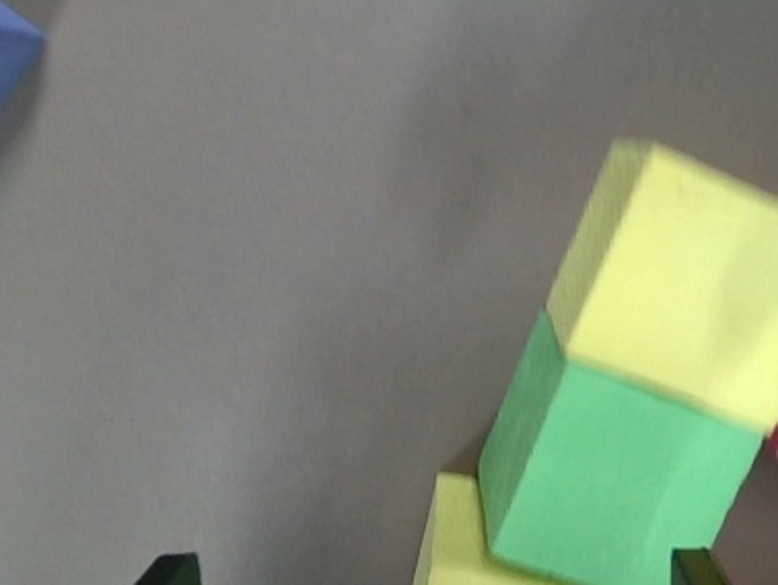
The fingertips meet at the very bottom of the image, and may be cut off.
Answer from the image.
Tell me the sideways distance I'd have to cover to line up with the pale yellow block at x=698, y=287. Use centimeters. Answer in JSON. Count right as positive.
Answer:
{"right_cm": 6.6}
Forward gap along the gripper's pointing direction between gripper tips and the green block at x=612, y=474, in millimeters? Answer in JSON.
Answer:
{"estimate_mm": 53}
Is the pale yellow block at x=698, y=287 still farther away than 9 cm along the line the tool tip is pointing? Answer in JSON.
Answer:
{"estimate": false}
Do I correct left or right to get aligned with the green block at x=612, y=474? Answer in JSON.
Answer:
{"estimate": "right"}
